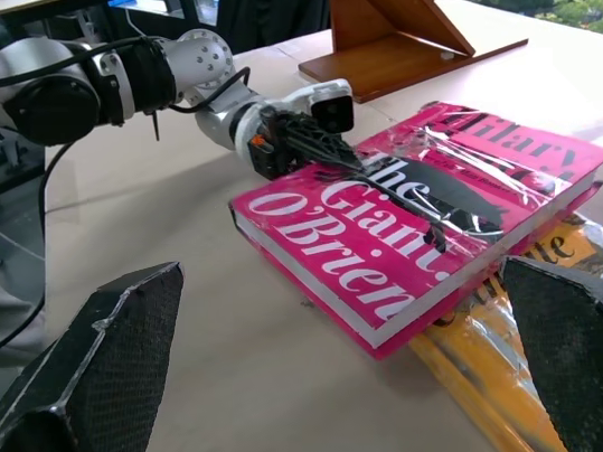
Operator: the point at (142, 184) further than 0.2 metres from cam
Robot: yes
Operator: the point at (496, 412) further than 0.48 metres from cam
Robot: no
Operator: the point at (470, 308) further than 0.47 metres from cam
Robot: no
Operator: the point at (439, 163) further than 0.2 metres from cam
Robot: yes
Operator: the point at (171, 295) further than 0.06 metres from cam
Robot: yes
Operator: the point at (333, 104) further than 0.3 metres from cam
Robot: yes
